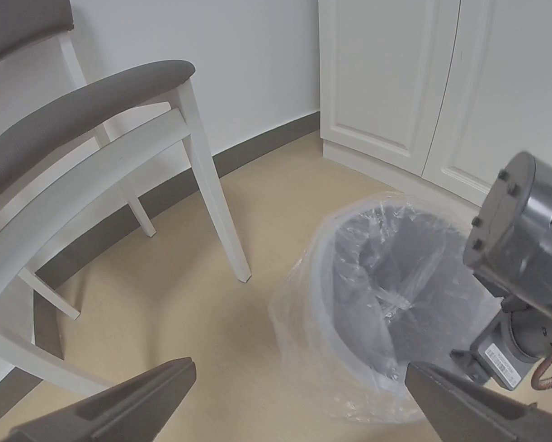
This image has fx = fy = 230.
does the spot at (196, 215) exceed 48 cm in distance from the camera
yes
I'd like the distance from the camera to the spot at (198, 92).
69.6 cm
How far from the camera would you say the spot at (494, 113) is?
37.7 cm
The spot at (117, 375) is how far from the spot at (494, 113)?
102.0 cm
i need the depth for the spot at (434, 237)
27.6 cm
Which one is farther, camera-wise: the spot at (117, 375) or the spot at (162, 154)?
the spot at (162, 154)
